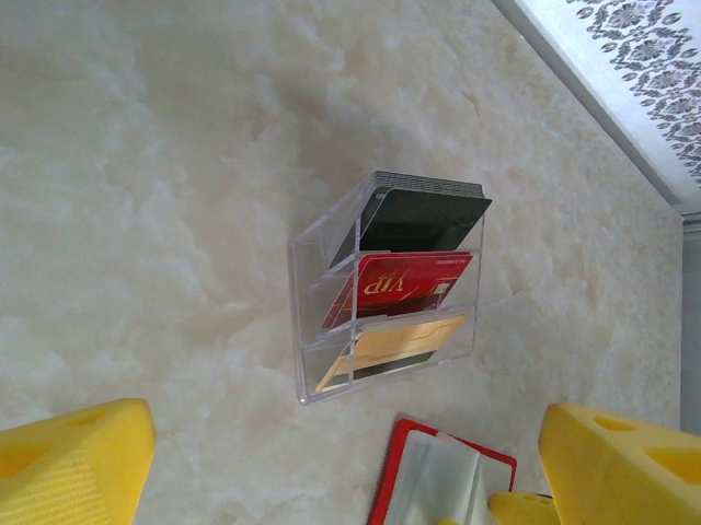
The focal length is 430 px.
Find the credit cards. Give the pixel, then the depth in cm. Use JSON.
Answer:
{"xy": [408, 287], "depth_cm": 24.6}

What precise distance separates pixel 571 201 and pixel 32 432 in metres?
0.516

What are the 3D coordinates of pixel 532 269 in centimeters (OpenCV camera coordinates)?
(18.4, 0.3, 41.6)

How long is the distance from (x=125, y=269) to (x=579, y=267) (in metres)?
0.462

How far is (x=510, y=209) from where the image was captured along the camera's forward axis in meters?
0.399

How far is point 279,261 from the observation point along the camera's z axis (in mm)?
245

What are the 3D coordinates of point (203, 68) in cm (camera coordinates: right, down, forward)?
(-7.3, -10.4, 22.4)

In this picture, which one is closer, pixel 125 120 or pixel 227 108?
pixel 125 120

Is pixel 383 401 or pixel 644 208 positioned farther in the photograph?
pixel 644 208

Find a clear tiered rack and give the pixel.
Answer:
[312,257]

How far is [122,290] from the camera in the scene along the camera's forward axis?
0.194 metres

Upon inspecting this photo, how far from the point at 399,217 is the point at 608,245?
0.436 metres

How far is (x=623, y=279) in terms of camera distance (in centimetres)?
55.7

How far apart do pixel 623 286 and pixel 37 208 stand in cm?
62.3

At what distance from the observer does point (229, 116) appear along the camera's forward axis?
232mm

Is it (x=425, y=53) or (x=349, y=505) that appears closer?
(x=349, y=505)

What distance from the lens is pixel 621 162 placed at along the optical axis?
57.8 centimetres

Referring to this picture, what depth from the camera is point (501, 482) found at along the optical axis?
1.156 ft

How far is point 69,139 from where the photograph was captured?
0.185 meters
